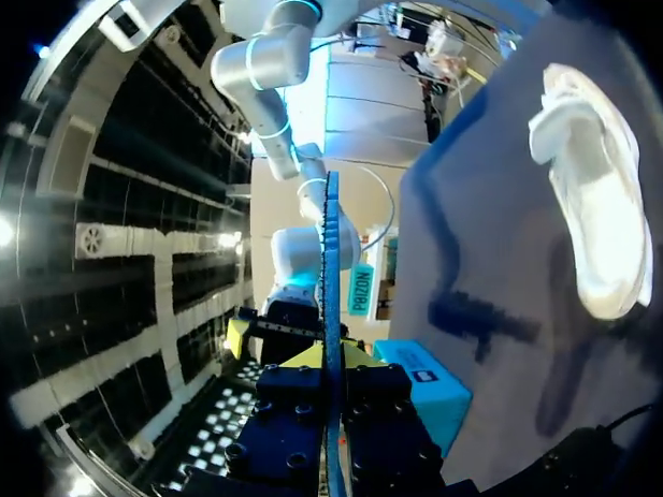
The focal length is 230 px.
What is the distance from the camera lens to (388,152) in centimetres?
208.0

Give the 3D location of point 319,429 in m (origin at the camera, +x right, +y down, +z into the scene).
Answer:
(-0.004, 0.057, 0.055)

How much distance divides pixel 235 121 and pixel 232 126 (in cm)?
17.8

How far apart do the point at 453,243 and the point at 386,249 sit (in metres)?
1.424

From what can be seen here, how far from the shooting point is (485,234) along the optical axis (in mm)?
378

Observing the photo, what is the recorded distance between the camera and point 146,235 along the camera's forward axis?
11.753 ft

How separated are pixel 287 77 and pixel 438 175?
49.8 centimetres

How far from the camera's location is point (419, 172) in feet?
2.495

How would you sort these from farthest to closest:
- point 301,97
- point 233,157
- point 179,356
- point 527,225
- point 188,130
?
1. point 233,157
2. point 179,356
3. point 188,130
4. point 301,97
5. point 527,225

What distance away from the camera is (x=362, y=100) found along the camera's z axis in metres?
2.083

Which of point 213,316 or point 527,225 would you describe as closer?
point 527,225

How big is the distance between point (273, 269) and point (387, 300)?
121.7 cm

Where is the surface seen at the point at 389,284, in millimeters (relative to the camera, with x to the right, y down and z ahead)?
(492, 308, 1867)

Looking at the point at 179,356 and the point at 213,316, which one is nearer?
the point at 179,356

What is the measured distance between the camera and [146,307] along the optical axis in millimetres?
3626

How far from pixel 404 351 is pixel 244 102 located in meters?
0.733

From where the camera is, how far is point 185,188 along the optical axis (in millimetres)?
4425

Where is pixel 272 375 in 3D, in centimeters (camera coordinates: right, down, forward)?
(-2.2, 4.7, 7.3)

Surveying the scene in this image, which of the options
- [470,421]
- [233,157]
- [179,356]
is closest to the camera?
[470,421]

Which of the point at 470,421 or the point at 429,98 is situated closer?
the point at 470,421

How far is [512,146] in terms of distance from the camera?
0.276m

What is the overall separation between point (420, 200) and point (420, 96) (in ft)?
7.321

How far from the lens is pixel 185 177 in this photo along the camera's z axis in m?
4.349
